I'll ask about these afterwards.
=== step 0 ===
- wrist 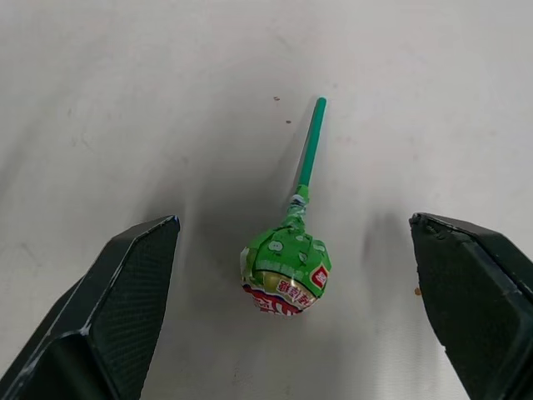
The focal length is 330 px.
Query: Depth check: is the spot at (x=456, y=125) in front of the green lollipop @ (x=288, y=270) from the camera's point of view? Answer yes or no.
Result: no
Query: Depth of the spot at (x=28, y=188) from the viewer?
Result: ~11.3 cm
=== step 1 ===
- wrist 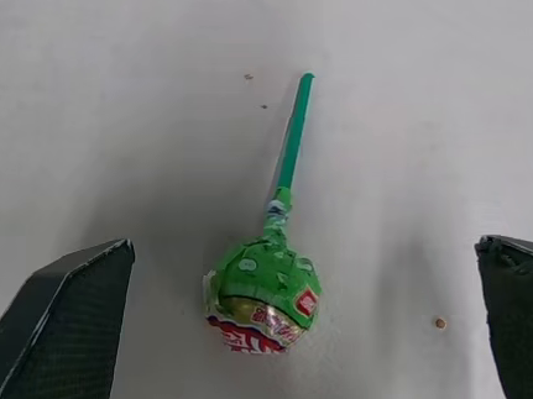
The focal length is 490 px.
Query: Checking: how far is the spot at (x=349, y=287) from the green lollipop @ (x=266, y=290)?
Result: ~2.9 cm
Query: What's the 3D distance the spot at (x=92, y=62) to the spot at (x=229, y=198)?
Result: ~6.3 cm
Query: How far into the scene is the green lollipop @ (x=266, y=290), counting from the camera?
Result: ~9.8 cm
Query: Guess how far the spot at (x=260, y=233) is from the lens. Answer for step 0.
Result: ~11.1 cm
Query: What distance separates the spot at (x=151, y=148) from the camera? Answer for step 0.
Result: ~12.4 cm
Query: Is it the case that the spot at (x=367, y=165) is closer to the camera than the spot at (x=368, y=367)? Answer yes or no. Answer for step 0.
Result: no
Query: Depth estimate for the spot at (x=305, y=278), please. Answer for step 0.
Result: ~8.6 cm
